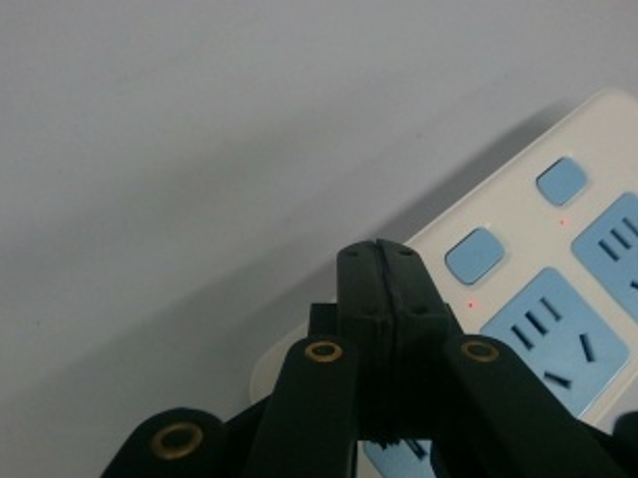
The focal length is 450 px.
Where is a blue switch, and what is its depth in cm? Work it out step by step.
Pixel: (564, 179)
Edge pixels: (550, 166), (572, 194)
Size in pixels = √((572 - 550)² + (194 - 166)²) = 36 px
Physical size ≈ 1.1 cm
Distance = focal length × physical size / size in pixels = 450 × 1.1 / 36 = 13.8 cm
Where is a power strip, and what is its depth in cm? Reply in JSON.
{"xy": [580, 250], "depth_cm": 14.0}
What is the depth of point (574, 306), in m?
0.133
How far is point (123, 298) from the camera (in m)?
0.146
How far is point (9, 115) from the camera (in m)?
0.159
